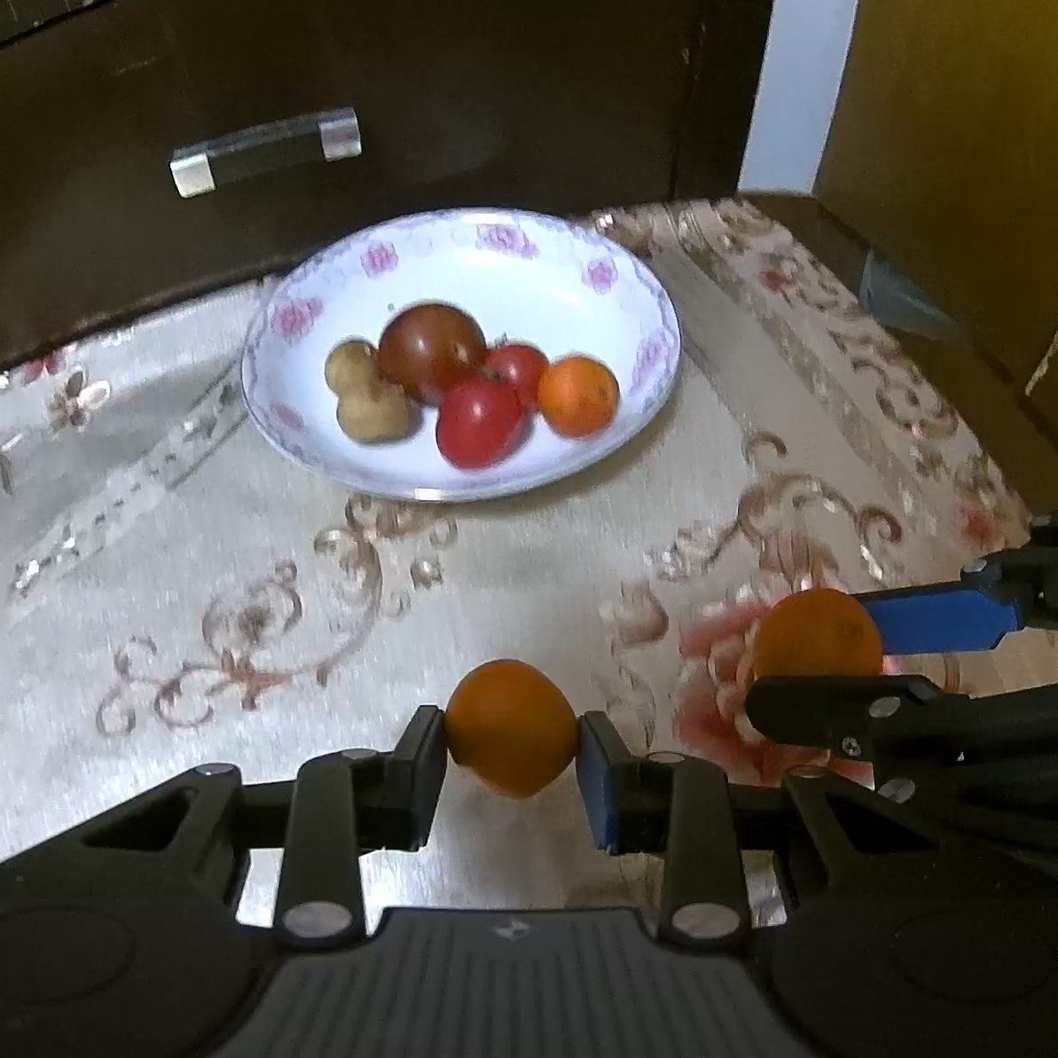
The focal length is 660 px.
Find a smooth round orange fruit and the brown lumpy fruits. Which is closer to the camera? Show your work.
Smooth round orange fruit: pixel (512, 727), depth ~ 13.8 cm
Brown lumpy fruits: pixel (368, 394), depth ~ 23.6 cm
Depths: 13.8 < 23.6
Answer: smooth round orange fruit
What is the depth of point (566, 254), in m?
0.29
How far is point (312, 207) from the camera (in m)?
0.29
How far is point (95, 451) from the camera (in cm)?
26.3
